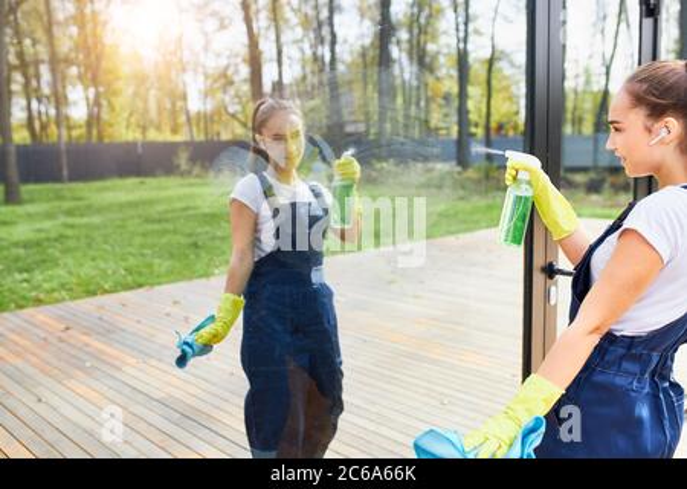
### So how far is the green spray bottle at (518, 204) from the yellow rubber glove at (513, 417)?
(A) 0.6 metres (B) 1.0 metres
A

### Say the depth of the yellow rubber glove at (513, 417).
(A) 1.9 metres (B) 8.9 metres (C) 0.8 metres (D) 4.1 metres
A

### What's farther from the viewpoint: the spot at pixel (34, 45) or the blue cleaning cloth at (458, 451)?
(A) the blue cleaning cloth at (458, 451) (B) the spot at pixel (34, 45)
B

### Depth reading at the green spray bottle at (518, 204)?
(A) 1.1 metres (B) 4.9 metres (C) 2.3 metres (D) 10.5 metres
C

### Tell me how far into the scene the spot at pixel (677, 200) sits, measured from the camera.
(A) 3.2 metres (B) 1.1 metres (C) 1.9 metres
C

### camera to the spot at pixel (176, 20) distance pls
(A) 6.3 metres (B) 4.0 metres (C) 1.6 metres (D) 2.6 metres
D

### Please estimate how far the spot at pixel (176, 20) lies from the blue cleaning cloth at (458, 451).
(A) 1.4 metres (B) 0.3 metres (C) 0.8 metres (D) 0.5 metres
A

### What's the distance from my viewpoint to the spot at pixel (191, 12)?
(A) 0.4 metres (B) 1.4 metres (C) 0.8 metres (D) 2.5 metres
D

